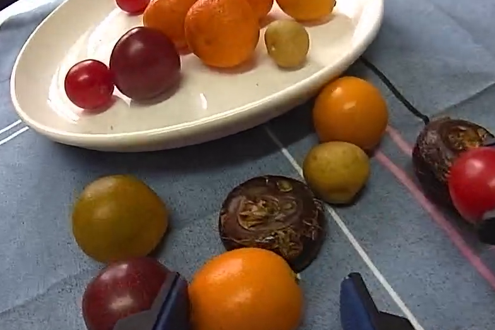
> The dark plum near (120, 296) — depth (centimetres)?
11.7 cm
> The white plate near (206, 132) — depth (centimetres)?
16.1 cm
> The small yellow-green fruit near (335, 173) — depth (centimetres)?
15.4 cm
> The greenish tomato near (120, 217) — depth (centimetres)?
14.5 cm
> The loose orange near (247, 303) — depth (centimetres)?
11.4 cm
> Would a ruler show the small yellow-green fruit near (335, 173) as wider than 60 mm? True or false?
false
